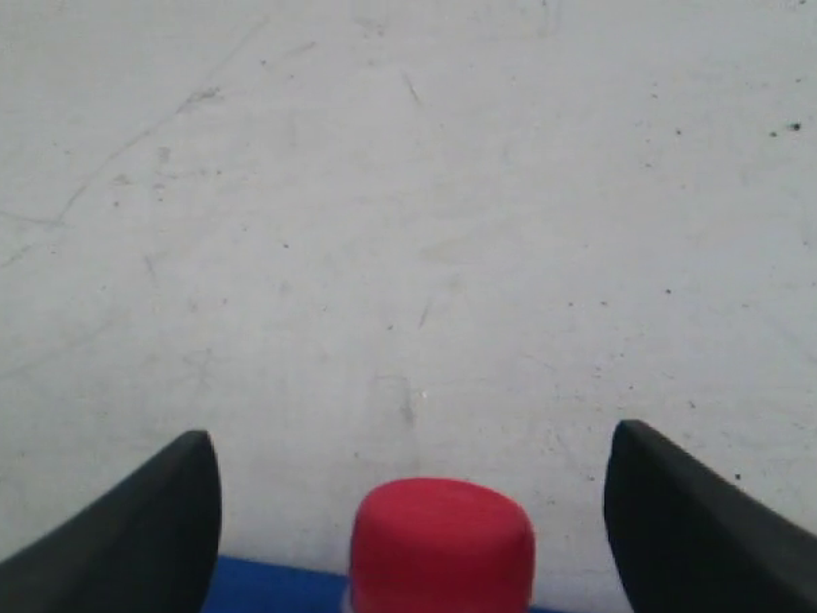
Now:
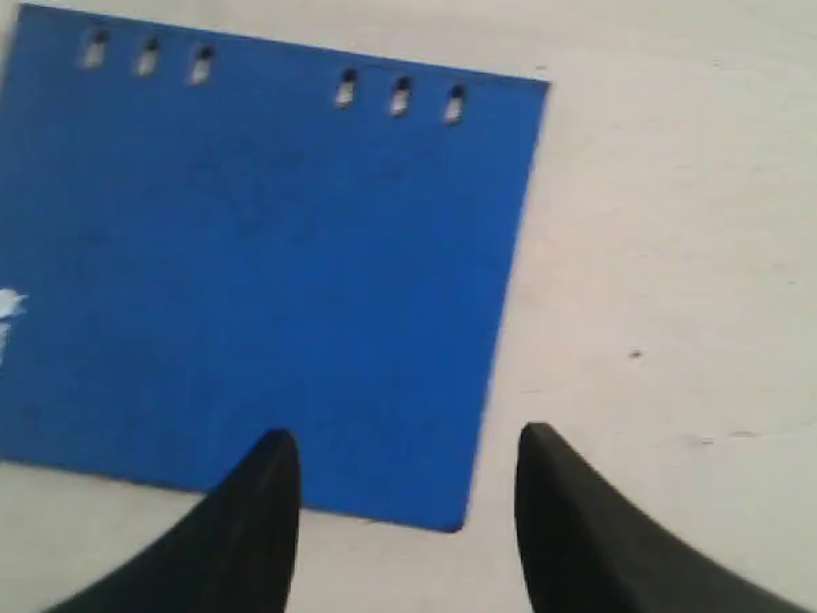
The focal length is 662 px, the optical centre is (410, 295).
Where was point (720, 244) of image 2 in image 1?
out of view
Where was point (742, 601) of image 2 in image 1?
on the gripper
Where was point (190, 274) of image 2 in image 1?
out of view
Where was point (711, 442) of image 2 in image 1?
out of view
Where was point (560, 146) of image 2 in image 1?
out of view
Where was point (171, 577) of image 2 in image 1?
on the gripper
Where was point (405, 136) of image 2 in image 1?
out of view
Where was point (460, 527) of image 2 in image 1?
out of view
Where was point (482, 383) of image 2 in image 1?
out of view
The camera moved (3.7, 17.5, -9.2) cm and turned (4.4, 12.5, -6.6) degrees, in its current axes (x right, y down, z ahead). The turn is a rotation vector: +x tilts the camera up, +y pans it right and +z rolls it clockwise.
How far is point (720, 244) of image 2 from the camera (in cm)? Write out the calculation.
In image 1: out of view, so can't triangulate
Depth by eye ~ 24.5 cm
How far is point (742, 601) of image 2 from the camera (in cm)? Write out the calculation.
In image 1: it moves with the camera, so can't triangulate
Depth by eye ~ 6.8 cm
